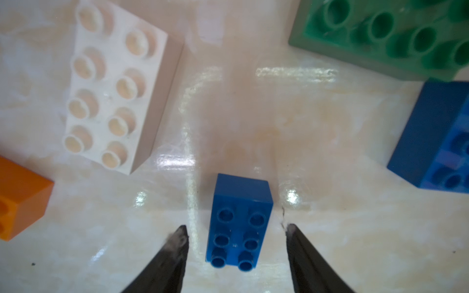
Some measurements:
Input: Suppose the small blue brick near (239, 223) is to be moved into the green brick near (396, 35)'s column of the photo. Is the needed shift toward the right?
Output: Yes.
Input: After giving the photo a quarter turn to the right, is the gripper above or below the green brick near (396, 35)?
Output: Above.
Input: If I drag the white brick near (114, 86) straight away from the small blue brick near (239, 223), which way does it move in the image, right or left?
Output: Left.
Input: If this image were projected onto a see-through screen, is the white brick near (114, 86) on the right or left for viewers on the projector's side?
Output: Left.
